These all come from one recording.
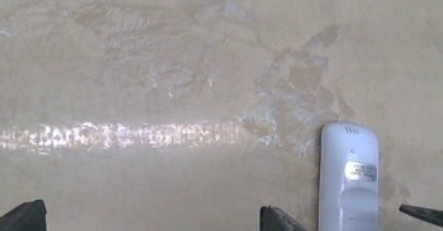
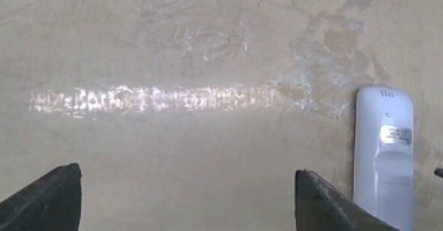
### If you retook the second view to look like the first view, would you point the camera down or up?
up

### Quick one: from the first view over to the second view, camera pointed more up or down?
down

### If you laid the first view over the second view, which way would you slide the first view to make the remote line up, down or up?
up

